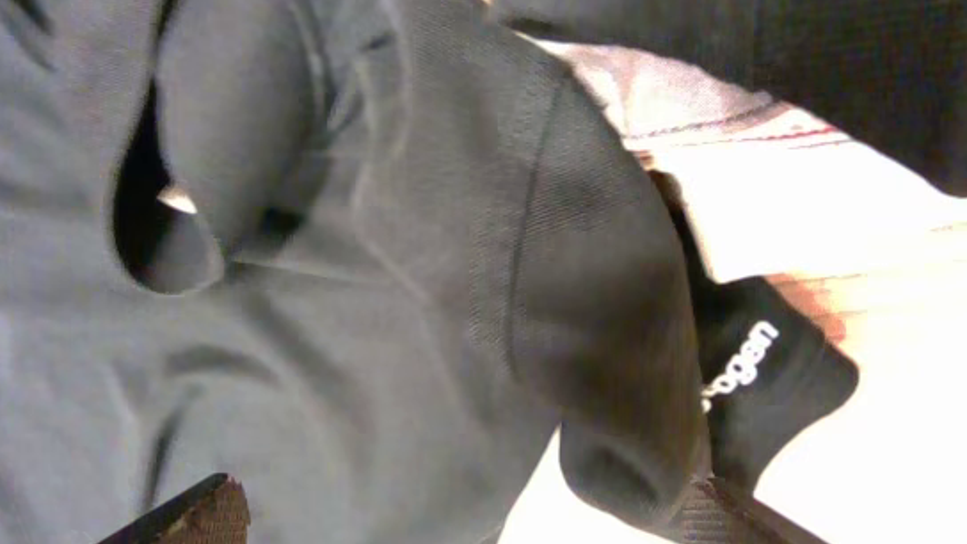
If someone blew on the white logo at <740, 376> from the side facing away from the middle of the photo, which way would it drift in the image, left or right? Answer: left
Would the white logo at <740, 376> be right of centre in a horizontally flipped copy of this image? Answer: no
